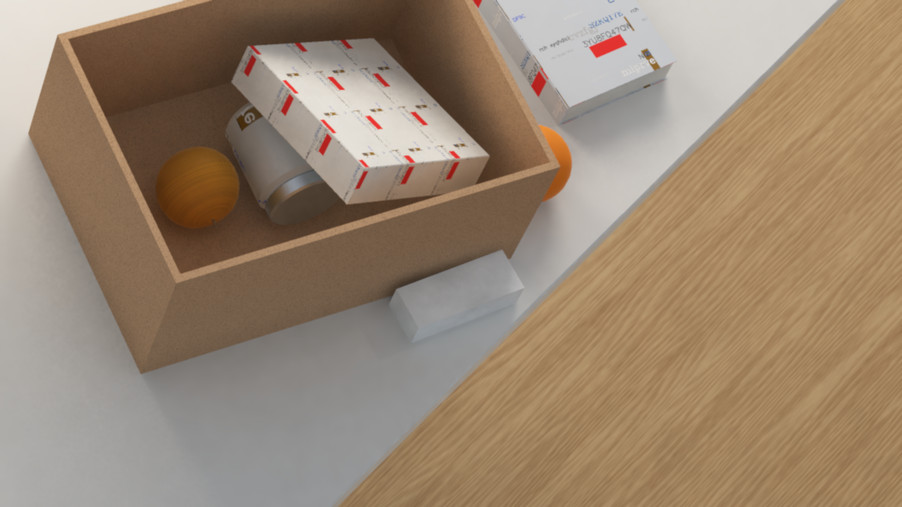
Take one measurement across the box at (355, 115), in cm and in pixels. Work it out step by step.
Real span: about 19.4 cm
Edge pixels: (285, 43), (432, 194)
Span in the image = sqrt((432 - 285)^2 + (194 - 43)^2) = 211 px
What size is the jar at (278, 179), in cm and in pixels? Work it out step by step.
Real span: about 11.4 cm
Edge pixels: (227, 126), (313, 216)
Span in the image = sqrt((313 - 227)^2 + (216 - 126)^2) = 124 px
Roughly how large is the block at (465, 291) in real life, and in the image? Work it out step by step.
Real span: about 11.9 cm
Edge pixels: (396, 318), (515, 273)
Span in the image = sqrt((515 - 396)^2 + (318 - 273)^2) = 127 px
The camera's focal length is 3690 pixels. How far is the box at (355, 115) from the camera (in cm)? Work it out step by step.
Distance from the camera = focal length * real span / span in the image = 3690 * 19.4 / 211 = 339.3 cm
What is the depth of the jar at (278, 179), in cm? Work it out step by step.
Distance from the camera = focal length * real span / span in the image = 3690 * 11.4 / 124 = 339.2 cm
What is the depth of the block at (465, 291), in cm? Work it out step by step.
Distance from the camera = focal length * real span / span in the image = 3690 * 11.9 / 127 = 345.8 cm
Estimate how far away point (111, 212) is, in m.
3.23
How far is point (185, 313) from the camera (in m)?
3.20
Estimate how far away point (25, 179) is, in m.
3.34
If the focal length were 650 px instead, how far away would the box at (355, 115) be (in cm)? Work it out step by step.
Distance from the camera = focal length * real span / span in the image = 650 * 19.4 / 211 = 59.8 cm
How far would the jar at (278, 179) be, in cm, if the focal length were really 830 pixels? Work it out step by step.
Distance from the camera = focal length * real span / span in the image = 830 * 11.4 / 124 = 76.3 cm
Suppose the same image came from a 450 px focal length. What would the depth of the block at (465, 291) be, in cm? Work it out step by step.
Distance from the camera = focal length * real span / span in the image = 450 * 11.9 / 127 = 42.2 cm
